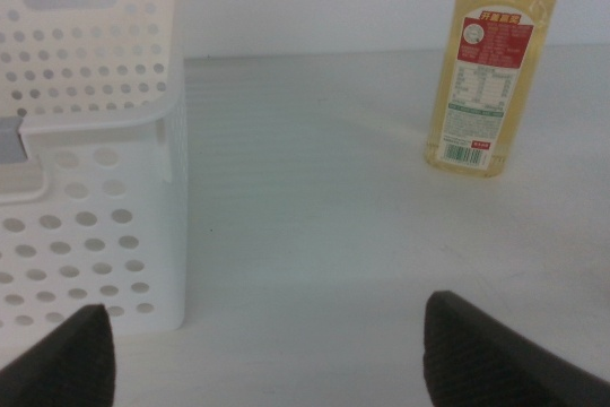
Prompt: After going 0.2 m forward, am I still short of the yellow bottle at [484, 91]?
Response: yes

Prompt: The yellow bottle at [484, 91]: lateral and vertical shift needed to align the TCP? Reply in plain English.
Response: The gripper is lined up with the yellow bottle at [484, 91] once it moves 0.152 m right and 0.018 m up.

